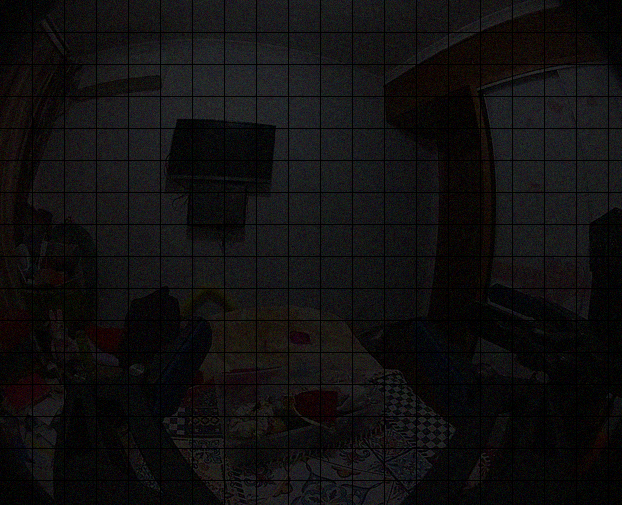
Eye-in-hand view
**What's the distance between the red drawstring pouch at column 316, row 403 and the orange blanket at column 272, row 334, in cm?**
62 centimetres

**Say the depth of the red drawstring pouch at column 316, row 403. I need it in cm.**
30 centimetres

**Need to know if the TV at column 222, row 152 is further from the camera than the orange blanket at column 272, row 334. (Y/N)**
Y

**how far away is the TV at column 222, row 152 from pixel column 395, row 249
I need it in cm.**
170 centimetres

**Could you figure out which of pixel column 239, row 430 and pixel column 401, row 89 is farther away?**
pixel column 401, row 89

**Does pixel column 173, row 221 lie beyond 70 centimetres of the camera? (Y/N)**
Y

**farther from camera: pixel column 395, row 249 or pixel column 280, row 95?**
pixel column 395, row 249

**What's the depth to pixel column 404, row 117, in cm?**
182 centimetres

